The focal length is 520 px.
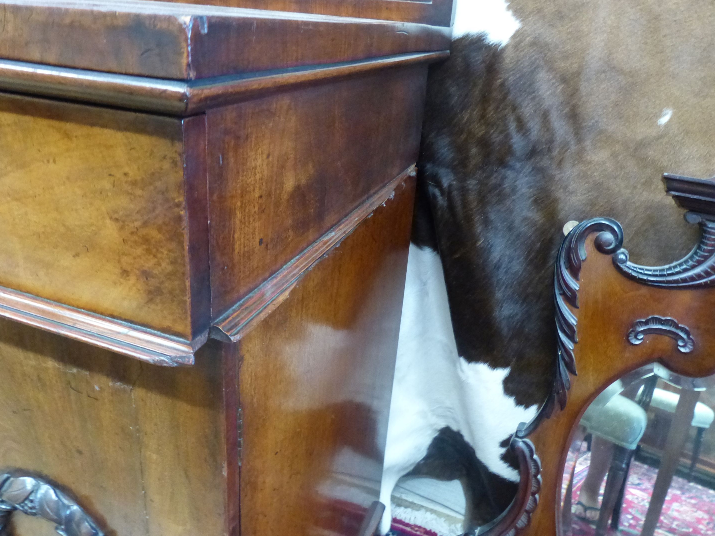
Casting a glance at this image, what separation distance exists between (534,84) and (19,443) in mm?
641

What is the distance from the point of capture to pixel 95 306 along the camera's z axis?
0.99ft

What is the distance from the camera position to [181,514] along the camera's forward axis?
0.36m

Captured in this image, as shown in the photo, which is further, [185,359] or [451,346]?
[451,346]

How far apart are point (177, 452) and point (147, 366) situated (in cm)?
6

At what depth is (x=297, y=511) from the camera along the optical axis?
48 centimetres

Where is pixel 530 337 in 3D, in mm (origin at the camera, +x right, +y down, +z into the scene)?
(235, 95, 706)

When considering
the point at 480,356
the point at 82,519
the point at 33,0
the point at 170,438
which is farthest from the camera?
the point at 480,356

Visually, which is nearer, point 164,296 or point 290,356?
point 164,296

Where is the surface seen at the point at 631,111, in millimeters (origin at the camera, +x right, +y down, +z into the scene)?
(316, -181, 598)

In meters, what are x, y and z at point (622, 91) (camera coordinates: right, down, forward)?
(0.31, -0.20, 0.60)

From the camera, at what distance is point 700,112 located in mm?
573

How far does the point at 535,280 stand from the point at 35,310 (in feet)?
1.83

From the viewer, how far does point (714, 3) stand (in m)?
0.56

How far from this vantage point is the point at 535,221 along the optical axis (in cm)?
66

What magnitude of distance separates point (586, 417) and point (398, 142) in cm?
41

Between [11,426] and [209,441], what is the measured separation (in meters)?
0.19

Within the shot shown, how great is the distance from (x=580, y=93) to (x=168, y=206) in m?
0.53

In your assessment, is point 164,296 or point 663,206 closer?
point 164,296

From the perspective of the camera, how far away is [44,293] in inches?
12.5

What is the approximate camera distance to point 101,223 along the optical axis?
0.91 feet

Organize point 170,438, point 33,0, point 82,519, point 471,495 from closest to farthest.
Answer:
point 33,0
point 170,438
point 82,519
point 471,495

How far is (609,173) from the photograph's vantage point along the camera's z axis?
2.02 ft
